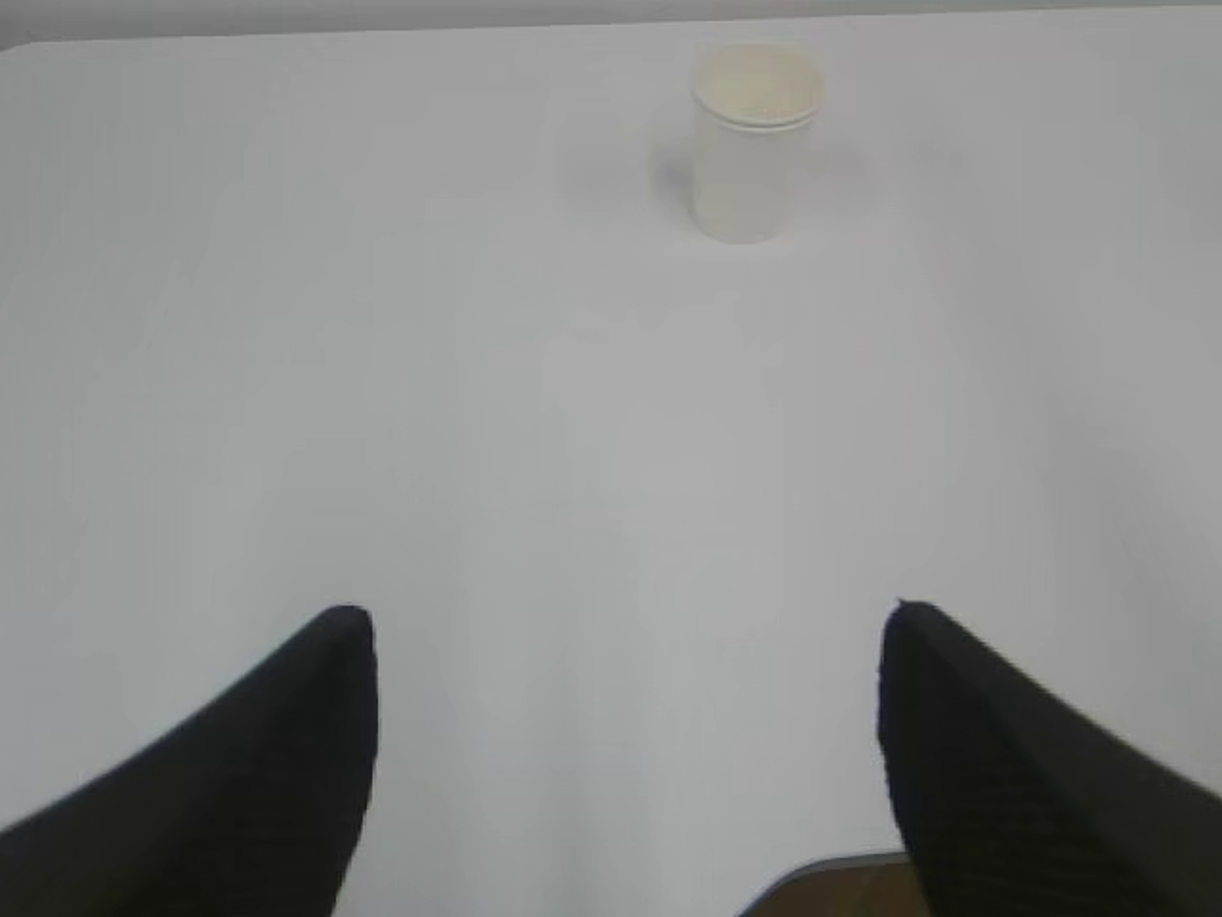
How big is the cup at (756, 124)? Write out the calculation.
True span ≈ 10.2 cm
Edges: (755, 242), (758, 45)
Span in the image = √((758 − 755)² + (242 − 45)²) = 197 px
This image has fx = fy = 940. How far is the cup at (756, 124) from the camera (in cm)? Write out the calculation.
Depth = focal length × true span ÷ span in the image = 940 × 10.2 ÷ 197 = 48.7 cm
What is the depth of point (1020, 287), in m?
0.510
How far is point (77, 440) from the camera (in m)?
0.435
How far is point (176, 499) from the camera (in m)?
0.415
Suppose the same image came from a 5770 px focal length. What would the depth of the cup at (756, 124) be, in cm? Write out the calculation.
Depth = focal length × true span ÷ span in the image = 5770 × 10.2 ÷ 197 = 298.8 cm
